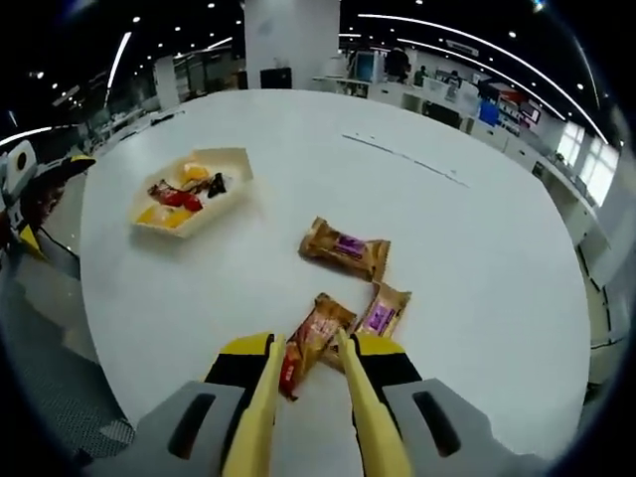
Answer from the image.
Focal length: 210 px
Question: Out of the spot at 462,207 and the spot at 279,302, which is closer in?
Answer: The spot at 279,302.

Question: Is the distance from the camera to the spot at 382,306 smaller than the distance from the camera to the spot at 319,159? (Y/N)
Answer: Y.

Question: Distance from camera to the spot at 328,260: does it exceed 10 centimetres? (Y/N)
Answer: Y.

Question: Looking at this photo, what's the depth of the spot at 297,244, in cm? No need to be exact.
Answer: 22 centimetres.

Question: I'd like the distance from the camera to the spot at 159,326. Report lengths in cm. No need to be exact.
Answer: 15 centimetres.

